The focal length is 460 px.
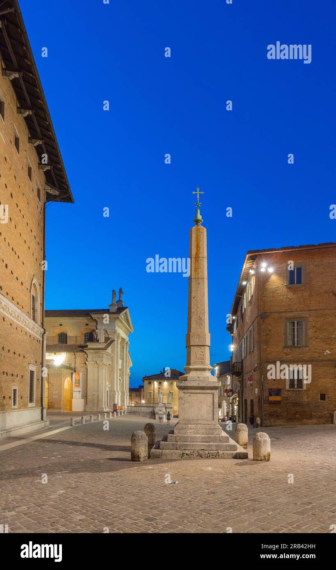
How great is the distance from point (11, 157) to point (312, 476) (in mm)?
17376

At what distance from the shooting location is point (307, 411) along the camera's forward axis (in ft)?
80.7

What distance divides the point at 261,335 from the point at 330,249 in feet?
20.2

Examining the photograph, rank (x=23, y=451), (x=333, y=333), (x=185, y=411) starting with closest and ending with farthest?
(x=185, y=411), (x=23, y=451), (x=333, y=333)

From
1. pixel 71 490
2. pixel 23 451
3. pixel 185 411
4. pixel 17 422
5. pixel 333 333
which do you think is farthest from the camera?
pixel 333 333

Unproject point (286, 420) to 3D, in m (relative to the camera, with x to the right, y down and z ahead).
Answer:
(6.50, 7.43, 24.89)

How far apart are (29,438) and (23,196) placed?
11.3 metres

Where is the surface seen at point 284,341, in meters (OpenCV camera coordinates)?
(6.61, 3.22, 25.86)

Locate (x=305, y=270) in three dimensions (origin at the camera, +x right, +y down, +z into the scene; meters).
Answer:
(7.81, -0.83, 25.84)

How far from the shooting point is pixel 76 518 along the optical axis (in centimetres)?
606

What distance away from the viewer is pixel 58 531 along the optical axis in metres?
5.48

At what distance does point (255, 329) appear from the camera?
27.4 metres

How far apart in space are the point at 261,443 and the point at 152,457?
273 cm

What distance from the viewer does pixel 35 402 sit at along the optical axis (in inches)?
971

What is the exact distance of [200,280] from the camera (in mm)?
13070

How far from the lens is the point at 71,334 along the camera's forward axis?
190ft

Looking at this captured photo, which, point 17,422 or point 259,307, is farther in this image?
point 259,307

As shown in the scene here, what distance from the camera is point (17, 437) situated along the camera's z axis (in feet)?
60.6

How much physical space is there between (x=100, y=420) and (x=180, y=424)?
2254cm

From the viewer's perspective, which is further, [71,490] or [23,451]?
[23,451]

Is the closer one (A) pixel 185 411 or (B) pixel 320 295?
(A) pixel 185 411

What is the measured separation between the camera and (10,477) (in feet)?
31.0

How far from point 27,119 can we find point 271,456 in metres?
19.5
